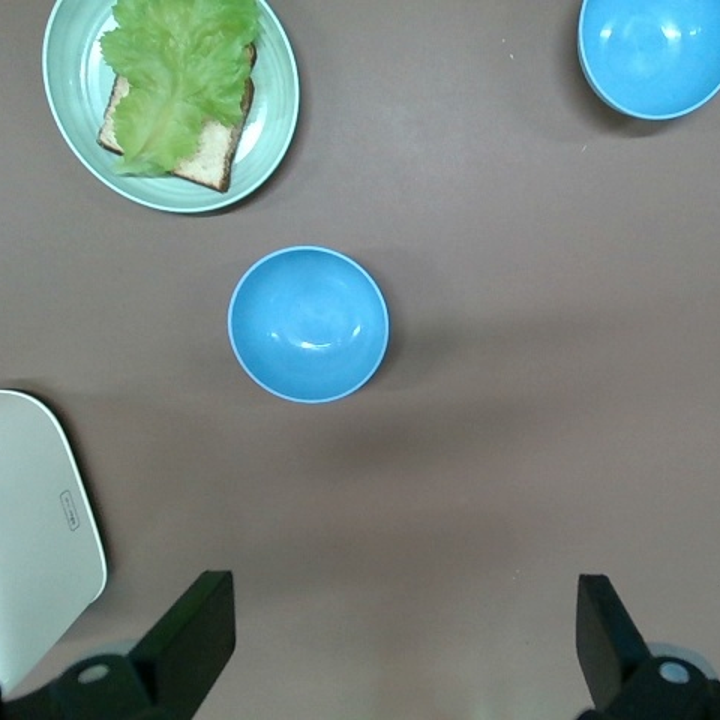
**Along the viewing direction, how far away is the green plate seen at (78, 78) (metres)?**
~0.465 m

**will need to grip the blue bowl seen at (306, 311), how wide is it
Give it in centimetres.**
~13.2 cm

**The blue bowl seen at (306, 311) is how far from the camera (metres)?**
~0.517 m

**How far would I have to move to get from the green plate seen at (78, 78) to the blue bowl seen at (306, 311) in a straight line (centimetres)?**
~25.7 cm

